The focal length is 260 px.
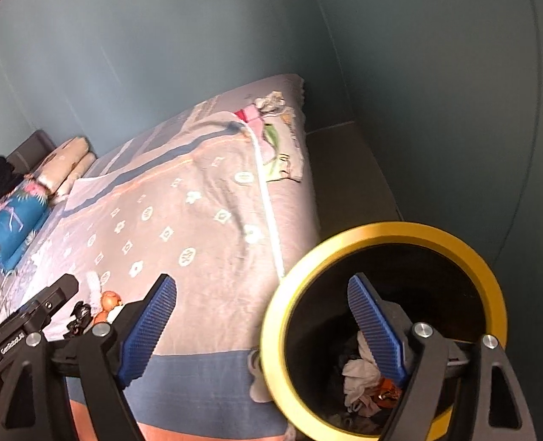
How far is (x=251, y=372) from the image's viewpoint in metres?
0.305

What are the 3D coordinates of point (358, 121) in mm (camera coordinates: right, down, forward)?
(555, -623, 1510)

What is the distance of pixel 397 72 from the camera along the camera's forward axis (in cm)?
55.7

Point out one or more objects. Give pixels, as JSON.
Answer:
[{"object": "yellow-rimmed bin", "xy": [486, 273]}]

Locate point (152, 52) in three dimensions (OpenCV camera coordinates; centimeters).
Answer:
(-80.3, -112.8, 136.0)

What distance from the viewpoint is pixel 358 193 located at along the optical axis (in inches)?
46.31

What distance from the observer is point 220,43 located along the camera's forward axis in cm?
134.1

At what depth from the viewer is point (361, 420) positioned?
328mm

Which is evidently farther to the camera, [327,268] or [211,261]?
[211,261]

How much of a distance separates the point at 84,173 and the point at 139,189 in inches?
55.74

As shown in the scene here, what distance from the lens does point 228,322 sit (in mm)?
374

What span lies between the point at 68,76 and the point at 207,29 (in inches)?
50.27

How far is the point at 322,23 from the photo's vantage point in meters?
1.220

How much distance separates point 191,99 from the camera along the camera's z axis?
5.307ft

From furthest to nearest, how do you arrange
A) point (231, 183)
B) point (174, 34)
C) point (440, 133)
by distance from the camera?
point (174, 34), point (231, 183), point (440, 133)

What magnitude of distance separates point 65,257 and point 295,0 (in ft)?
5.748

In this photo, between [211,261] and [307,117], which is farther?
[307,117]

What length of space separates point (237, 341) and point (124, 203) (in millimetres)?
715
